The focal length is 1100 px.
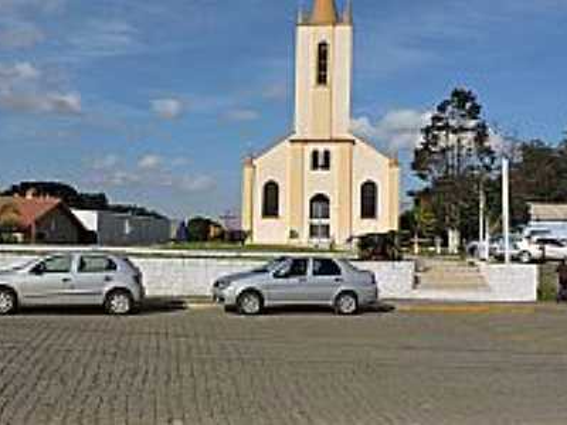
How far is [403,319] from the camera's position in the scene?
24.2 metres

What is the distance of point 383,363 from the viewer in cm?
1534

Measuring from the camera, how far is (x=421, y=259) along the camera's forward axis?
1660 inches

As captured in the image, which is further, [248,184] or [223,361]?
[248,184]

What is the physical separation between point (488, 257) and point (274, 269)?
2003 centimetres

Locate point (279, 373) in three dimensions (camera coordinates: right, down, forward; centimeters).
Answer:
(-5, 203, 1393)

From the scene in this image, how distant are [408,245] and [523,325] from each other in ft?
117

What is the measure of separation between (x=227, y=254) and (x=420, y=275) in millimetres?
6465

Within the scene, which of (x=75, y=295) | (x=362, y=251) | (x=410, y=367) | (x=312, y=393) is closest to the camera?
(x=312, y=393)

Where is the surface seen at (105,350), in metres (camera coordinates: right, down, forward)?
(-2.61, 2.03, 16.10)

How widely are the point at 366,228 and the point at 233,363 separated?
53.1 metres

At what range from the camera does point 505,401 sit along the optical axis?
11.7 meters

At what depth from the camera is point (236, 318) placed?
78.4 feet

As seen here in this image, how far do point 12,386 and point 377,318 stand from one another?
44.0 ft

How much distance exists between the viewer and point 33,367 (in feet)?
45.2

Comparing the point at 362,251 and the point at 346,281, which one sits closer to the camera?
the point at 346,281

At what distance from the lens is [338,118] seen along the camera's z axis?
68.8 m

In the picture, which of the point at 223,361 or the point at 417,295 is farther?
the point at 417,295

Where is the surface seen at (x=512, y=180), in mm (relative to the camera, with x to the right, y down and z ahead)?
(15464, -2157, 75334)

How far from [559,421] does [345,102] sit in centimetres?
5897

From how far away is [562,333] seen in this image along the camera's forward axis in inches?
831

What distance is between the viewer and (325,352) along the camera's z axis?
55.1 feet

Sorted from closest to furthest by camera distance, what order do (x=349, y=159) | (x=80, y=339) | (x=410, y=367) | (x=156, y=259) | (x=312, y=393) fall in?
(x=312, y=393) → (x=410, y=367) → (x=80, y=339) → (x=156, y=259) → (x=349, y=159)
